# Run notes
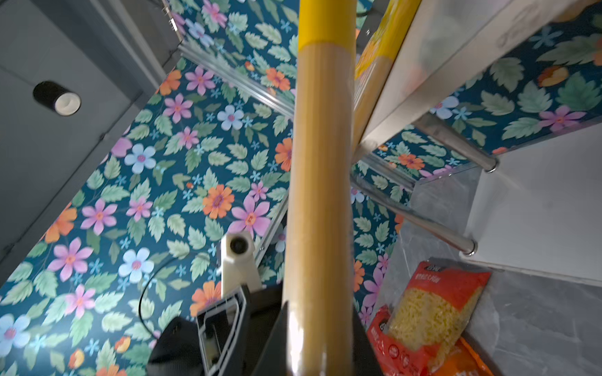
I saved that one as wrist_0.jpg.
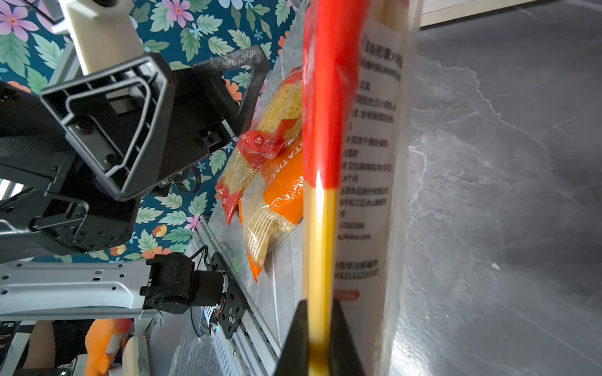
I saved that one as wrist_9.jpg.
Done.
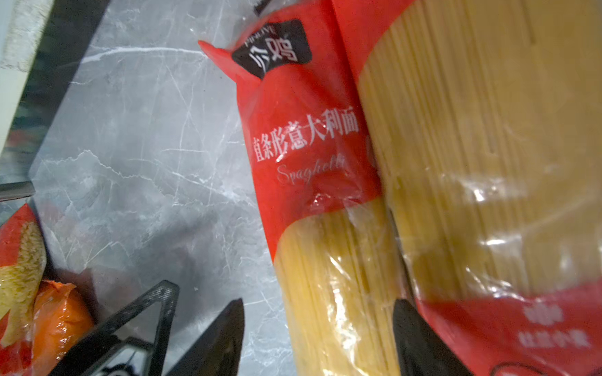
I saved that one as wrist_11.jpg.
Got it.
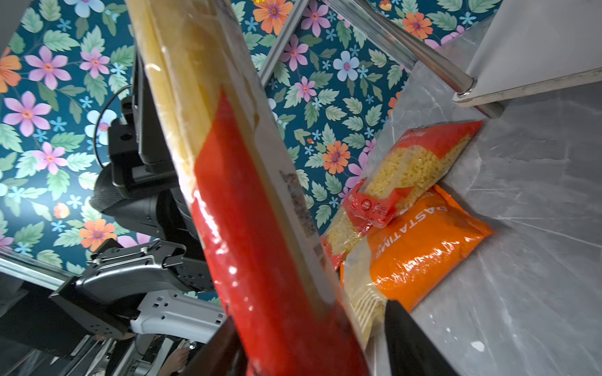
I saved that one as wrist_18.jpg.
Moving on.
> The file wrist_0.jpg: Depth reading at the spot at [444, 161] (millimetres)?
659
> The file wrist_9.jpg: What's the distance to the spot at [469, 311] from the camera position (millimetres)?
198
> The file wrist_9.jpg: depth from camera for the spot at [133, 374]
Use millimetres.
645
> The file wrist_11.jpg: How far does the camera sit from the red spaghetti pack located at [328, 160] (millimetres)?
100
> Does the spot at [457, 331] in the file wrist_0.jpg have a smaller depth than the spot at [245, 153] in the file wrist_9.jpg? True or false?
True
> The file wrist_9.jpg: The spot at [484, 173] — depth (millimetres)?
217
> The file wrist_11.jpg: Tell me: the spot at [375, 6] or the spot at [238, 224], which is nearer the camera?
spot at [375, 6]
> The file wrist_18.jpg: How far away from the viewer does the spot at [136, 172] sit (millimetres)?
161
